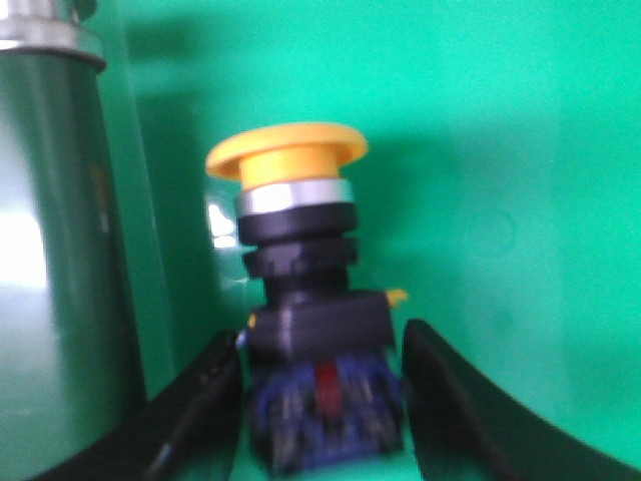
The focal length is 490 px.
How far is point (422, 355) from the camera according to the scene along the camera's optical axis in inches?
3.86

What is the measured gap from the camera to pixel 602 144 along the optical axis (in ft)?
0.539

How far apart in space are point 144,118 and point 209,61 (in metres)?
0.027

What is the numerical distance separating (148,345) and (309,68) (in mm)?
101

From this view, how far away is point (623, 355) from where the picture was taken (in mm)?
165

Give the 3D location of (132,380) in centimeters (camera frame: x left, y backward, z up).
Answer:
(4.2, -10.8, -3.3)

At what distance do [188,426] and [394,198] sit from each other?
10.3 centimetres

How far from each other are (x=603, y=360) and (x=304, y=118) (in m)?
0.127

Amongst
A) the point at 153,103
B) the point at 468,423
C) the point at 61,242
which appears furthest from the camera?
the point at 153,103

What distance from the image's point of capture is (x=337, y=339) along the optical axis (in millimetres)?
96

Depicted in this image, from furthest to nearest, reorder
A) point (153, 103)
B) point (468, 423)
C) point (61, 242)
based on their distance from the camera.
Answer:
point (153, 103)
point (61, 242)
point (468, 423)

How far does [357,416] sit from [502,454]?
33mm

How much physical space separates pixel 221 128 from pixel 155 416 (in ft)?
0.325

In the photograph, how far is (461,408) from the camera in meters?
0.078

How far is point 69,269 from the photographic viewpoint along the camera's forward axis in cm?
9.7

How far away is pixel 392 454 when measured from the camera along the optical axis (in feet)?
0.312

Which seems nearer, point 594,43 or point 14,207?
point 14,207

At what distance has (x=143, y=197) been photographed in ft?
0.502

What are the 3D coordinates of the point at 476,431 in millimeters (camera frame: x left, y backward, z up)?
(-22, -72, -29)

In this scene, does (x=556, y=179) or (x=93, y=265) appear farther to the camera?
(x=556, y=179)

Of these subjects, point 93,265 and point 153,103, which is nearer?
point 93,265

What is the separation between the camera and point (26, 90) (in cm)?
9.3

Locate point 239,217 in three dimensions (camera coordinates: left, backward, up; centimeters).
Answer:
(1.8, -10.5, 0.3)
